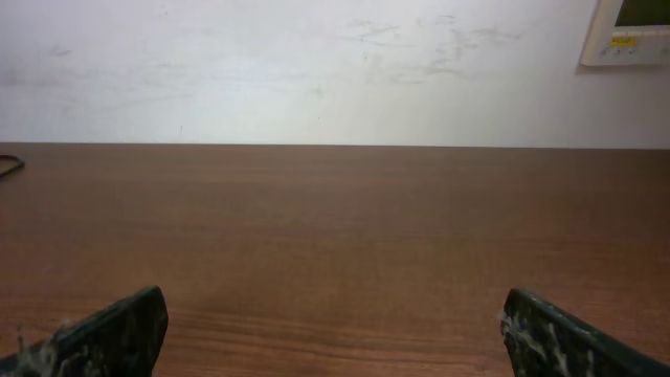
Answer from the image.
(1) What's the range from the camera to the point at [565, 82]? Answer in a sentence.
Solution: The point at [565, 82] is at a depth of 0.540m.
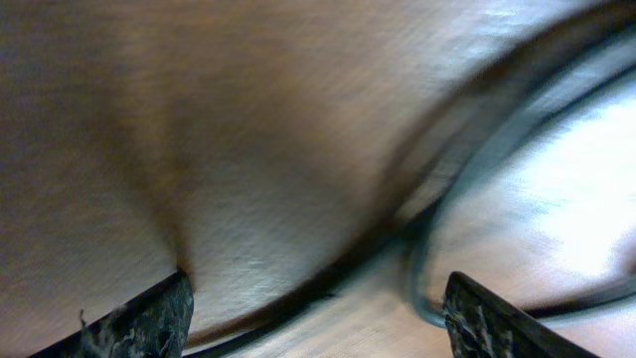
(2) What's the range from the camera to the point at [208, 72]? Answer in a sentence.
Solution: The point at [208, 72] is at a depth of 0.067m.
